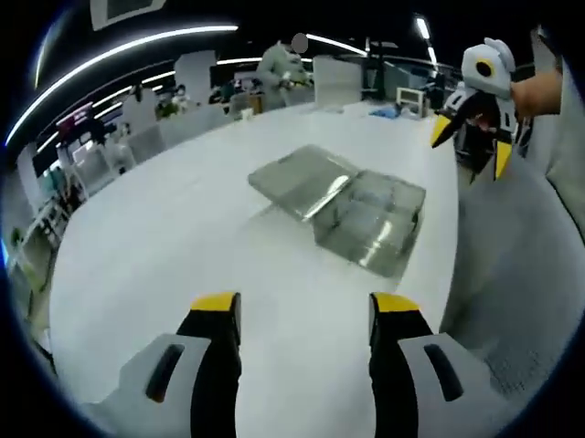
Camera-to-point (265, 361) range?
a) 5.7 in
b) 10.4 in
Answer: a
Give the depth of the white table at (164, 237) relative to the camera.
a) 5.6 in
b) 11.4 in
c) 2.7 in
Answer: b
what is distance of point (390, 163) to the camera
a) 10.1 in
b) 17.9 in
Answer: b
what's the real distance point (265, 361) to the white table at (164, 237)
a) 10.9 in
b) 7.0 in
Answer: a
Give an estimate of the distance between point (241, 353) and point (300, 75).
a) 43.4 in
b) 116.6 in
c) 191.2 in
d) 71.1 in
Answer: d
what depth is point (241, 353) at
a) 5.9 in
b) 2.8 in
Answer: a
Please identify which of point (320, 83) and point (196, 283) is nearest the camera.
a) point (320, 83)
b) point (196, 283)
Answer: b
